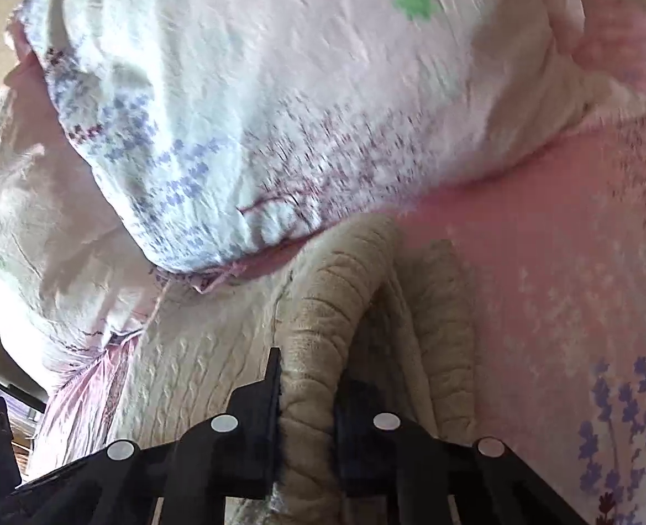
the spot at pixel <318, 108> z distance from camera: 18 cm
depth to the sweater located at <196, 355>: 20 cm
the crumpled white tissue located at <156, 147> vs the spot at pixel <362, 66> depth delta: not in this picture
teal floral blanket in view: no
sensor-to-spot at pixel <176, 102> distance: 19 cm
